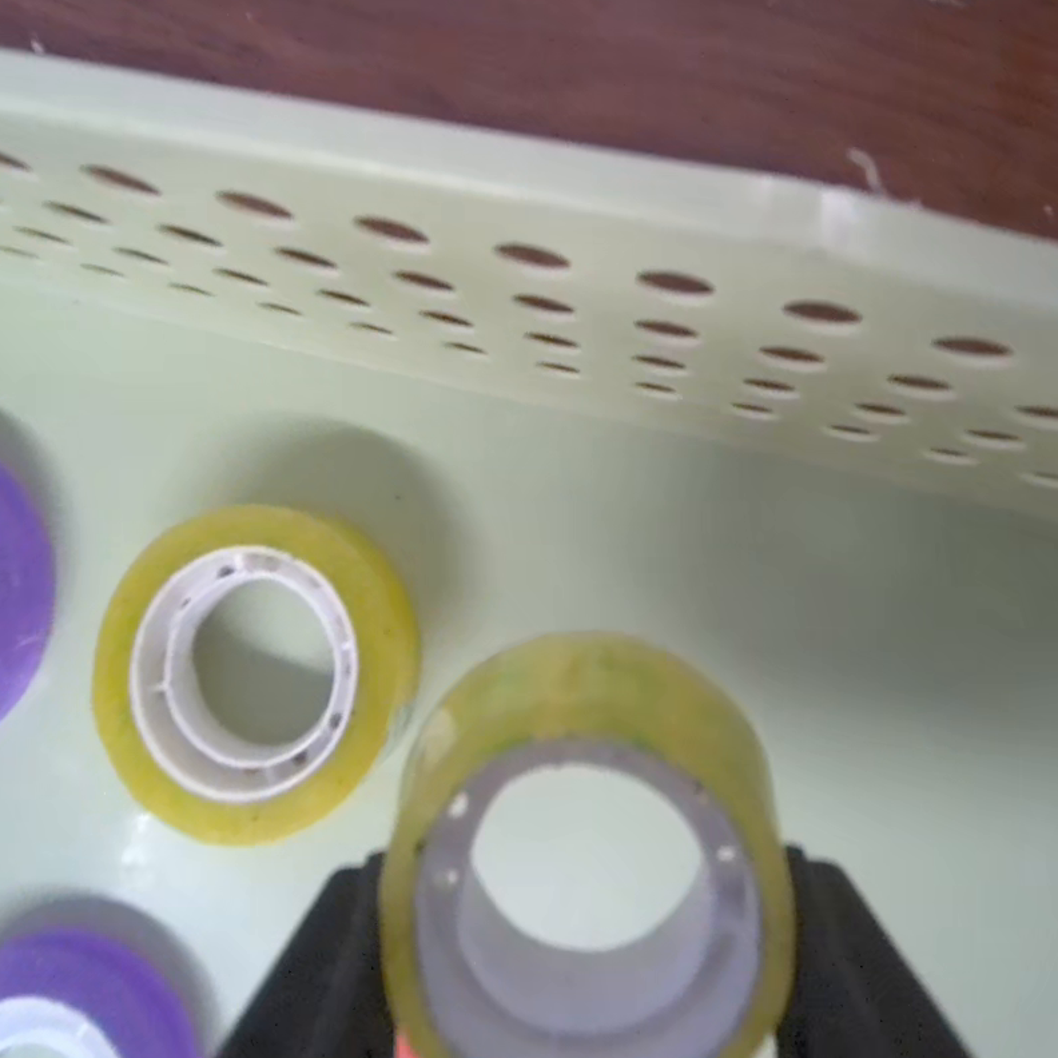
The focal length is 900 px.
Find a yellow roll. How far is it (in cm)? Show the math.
Pixel: (234, 791)
Opposite edges: (130, 569), (370, 767)
Apparent size = √((370 - 130)² + (767 - 569)²) = 311 px
Physical size ≈ 5.1 cm
Depth = focal length · physical size / apparent size = 900 · 5.1 / 311 = 14.8 cm
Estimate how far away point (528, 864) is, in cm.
15.7
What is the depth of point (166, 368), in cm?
17.0
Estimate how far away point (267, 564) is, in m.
0.152
